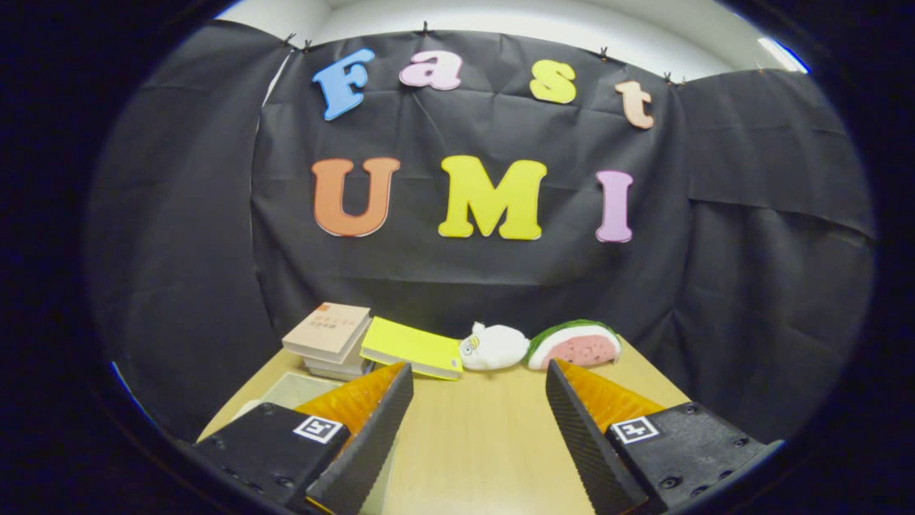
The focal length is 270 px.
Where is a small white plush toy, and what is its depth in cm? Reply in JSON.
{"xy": [495, 344], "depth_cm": 65.2}
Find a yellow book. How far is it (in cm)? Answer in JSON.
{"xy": [396, 342], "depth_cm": 59.9}
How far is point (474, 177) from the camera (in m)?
0.845
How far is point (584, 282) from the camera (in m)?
0.944
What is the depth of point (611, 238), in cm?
91.3
